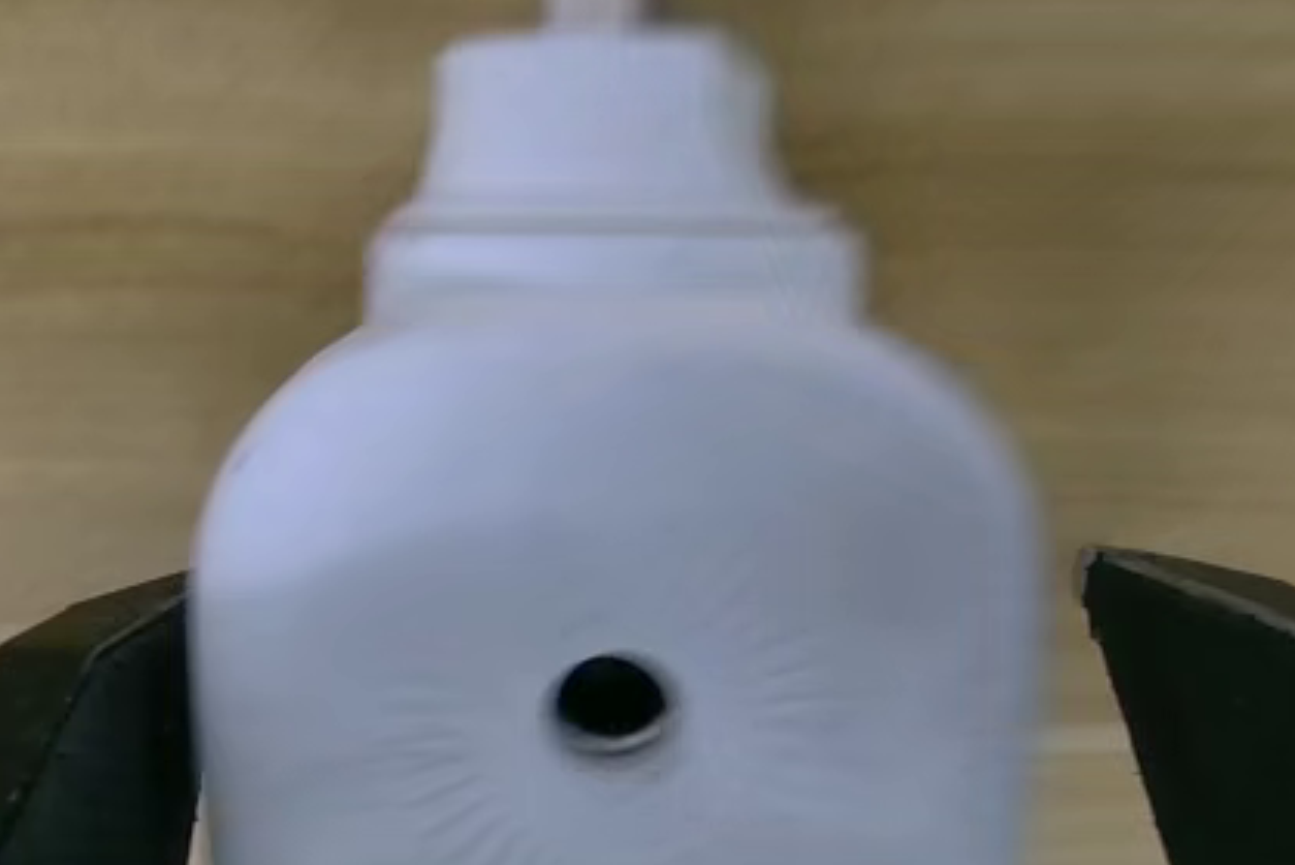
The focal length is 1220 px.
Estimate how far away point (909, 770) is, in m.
0.08
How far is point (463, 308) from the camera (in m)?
0.08
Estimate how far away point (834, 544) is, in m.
0.08
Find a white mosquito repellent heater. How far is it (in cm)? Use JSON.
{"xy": [618, 708], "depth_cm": 8.1}
